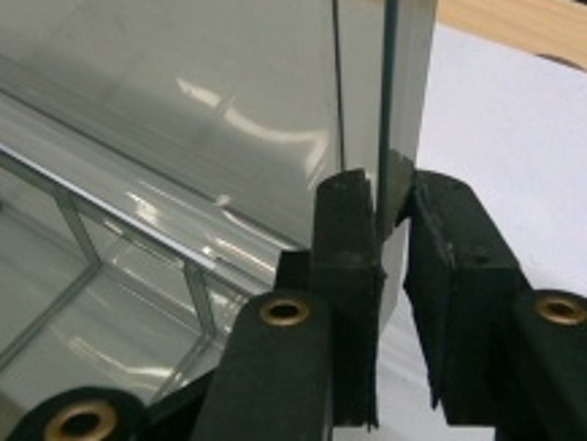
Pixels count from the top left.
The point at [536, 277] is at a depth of 20.2 centimetres.
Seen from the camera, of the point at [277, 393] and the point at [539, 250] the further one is the point at [539, 250].
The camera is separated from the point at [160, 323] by 19.4 centimetres.
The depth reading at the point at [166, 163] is 18.1 centimetres.
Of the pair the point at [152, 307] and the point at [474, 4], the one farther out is the point at [474, 4].
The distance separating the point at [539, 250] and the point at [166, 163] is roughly 13.4 centimetres.
